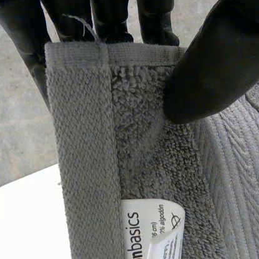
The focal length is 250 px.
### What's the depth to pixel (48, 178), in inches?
approx. 22 inches

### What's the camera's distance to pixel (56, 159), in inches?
approx. 25 inches

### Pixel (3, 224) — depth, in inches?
approx. 17 inches

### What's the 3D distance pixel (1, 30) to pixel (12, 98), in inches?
approx. 6 inches

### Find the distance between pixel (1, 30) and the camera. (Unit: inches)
approx. 21 inches

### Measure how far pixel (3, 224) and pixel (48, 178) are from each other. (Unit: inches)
approx. 6 inches

